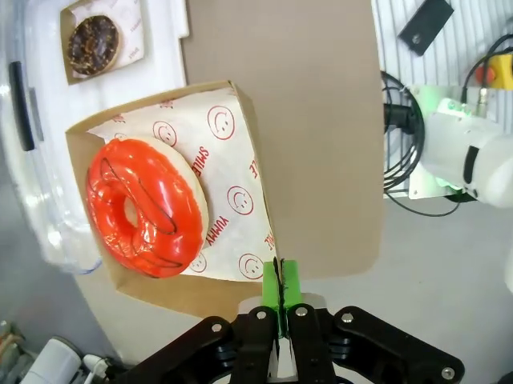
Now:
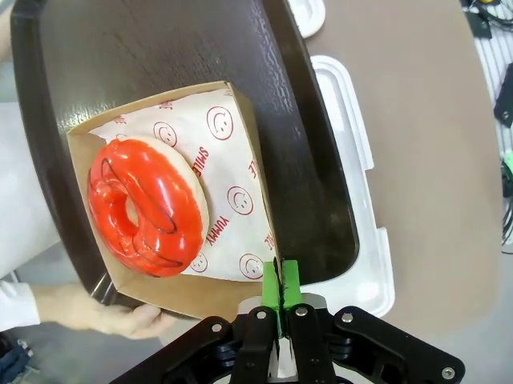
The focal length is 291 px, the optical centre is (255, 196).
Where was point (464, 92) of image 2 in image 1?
out of view
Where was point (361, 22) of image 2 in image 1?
out of view
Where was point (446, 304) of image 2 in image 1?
[298, 239]
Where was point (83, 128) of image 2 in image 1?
moved
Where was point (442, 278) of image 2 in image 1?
[287, 198]
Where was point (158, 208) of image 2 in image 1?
moved
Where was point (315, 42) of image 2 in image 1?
out of view
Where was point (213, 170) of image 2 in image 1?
moved
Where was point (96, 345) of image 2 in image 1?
[16, 274]
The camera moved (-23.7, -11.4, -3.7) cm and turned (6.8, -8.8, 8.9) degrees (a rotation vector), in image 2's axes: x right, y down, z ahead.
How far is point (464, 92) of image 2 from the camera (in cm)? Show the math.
Same point in image 1: out of view, so can't triangulate
Estimated depth ≈ 36.6 cm
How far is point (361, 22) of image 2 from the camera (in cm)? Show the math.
Same point in image 1: out of view, so can't triangulate
Estimated depth ≈ 36.8 cm
